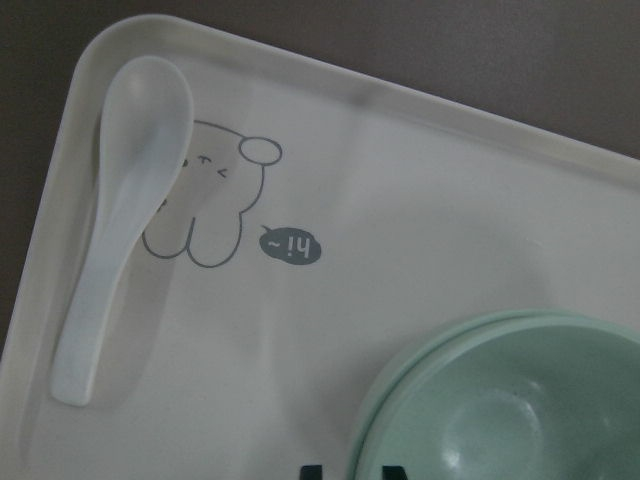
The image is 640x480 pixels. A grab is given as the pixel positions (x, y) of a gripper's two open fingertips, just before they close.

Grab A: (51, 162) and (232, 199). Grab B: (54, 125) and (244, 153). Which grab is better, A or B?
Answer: B

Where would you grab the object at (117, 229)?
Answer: [[73, 227], [175, 248]]

